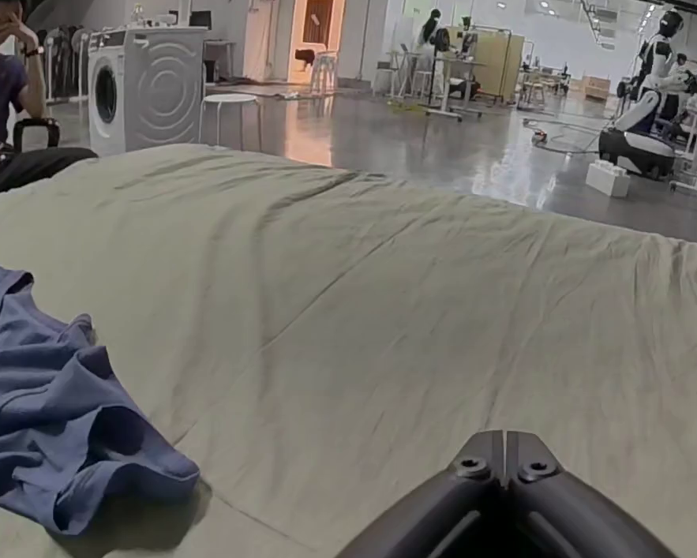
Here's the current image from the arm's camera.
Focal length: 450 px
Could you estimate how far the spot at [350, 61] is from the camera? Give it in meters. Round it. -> 6.68 m from the camera.
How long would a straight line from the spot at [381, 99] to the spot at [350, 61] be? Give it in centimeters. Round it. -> Somewhere around 116 cm.
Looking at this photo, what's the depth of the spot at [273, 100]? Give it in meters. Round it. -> 5.82 m or so.
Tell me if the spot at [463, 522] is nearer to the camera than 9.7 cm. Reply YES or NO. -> YES
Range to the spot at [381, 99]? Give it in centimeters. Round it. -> About 611 cm from the camera.
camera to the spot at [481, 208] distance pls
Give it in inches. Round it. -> I'd estimate 32 in.
